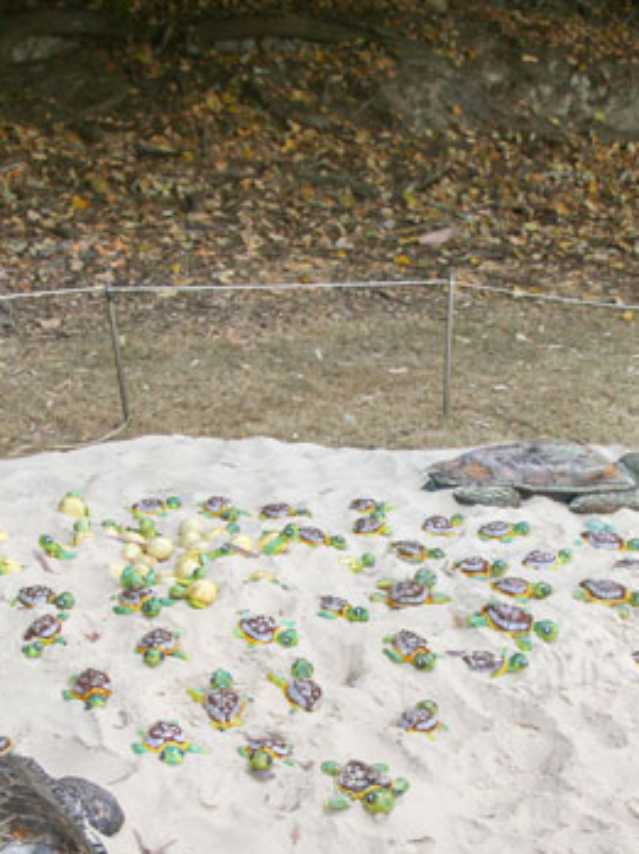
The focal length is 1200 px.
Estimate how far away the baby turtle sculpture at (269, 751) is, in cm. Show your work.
Endpoints: (246, 764), (290, 746)
True size ≈ 12.4 cm
Size in the image = sqrt((290 - 246)^2 + (764 - 746)^2) = 48 px
Distance = focal length * true size / size in the image = 1200 * 12.4 / 48 = 310.0 cm
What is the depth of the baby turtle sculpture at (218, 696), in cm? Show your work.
Endpoints: (208, 677), (242, 724)
True size ≈ 15.7 cm
Size in the image = sqrt((242 - 208)^2 + (724 - 677)^2) = 58 px
Distance = focal length * true size / size in the image = 1200 * 15.7 / 58 = 324.8 cm
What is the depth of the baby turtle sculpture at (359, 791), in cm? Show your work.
Endpoints: (323, 774), (407, 783)
True size ≈ 21.0 cm
Size in the image = sqrt((407 - 323)^2 + (783 - 774)^2) = 84 px
Distance = focal length * true size / size in the image = 1200 * 21.0 / 84 = 300.0 cm
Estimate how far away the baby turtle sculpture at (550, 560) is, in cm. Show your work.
Endpoints: (521, 560), (572, 560)
True size ≈ 17.5 cm
Size in the image = 572 - 521 = 51 px
Distance = focal length * true size / size in the image = 1200 * 17.5 / 51 = 411.8 cm
